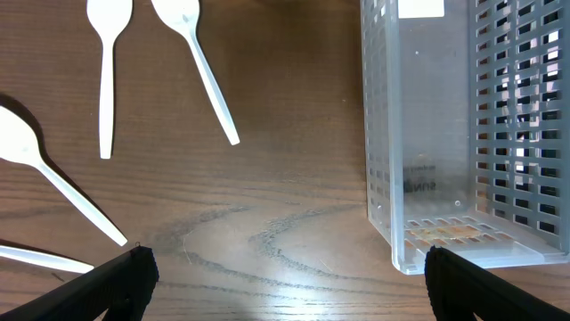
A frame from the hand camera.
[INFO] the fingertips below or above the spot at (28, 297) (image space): above
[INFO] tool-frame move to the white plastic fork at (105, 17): 6.3 in to the left, 3.0 in up, 8.3 in forward
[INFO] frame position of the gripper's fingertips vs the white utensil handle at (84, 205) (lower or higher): lower
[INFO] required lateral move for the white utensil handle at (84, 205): left
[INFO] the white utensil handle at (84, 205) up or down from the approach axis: down
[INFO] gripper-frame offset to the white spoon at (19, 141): 9.2 in to the left, 0.9 in down, 6.3 in forward
